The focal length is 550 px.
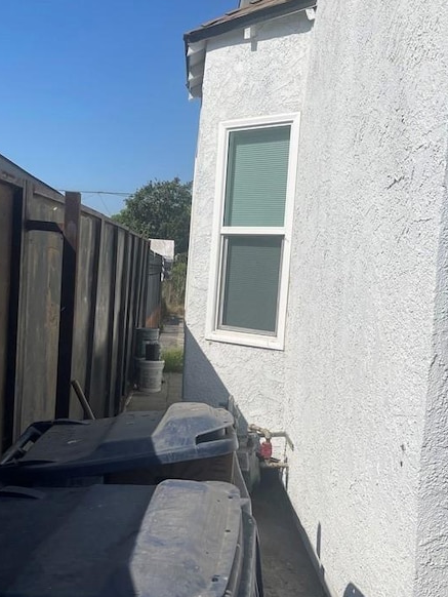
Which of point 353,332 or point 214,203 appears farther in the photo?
point 214,203

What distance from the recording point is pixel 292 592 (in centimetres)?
370

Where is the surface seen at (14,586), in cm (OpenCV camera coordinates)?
(-59, 81, 158)

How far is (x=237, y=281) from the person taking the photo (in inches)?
214

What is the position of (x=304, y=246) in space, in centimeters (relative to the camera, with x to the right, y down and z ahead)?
(66, -43, 450)

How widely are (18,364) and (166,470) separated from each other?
1243 mm

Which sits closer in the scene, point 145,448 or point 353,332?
point 145,448

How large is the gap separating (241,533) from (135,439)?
0.79 meters

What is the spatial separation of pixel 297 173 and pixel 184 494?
3.33 metres

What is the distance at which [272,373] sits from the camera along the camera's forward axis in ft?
16.8

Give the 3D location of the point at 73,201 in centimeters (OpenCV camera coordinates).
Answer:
(-97, -62, 349)

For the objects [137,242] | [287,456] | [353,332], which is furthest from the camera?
[137,242]

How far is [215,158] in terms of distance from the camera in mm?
5445

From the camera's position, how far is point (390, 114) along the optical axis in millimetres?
2840

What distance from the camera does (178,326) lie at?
63.6 feet

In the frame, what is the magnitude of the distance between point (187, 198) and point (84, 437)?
33196mm

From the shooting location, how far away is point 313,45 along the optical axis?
4.66 meters

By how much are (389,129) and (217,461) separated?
6.18 feet

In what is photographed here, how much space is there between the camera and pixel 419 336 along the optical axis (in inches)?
94.2

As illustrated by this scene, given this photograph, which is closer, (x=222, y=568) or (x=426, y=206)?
(x=222, y=568)

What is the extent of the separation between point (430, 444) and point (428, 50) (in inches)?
68.1

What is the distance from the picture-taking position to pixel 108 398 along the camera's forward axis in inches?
263

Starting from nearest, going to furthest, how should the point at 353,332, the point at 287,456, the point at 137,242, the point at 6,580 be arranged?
1. the point at 6,580
2. the point at 353,332
3. the point at 287,456
4. the point at 137,242
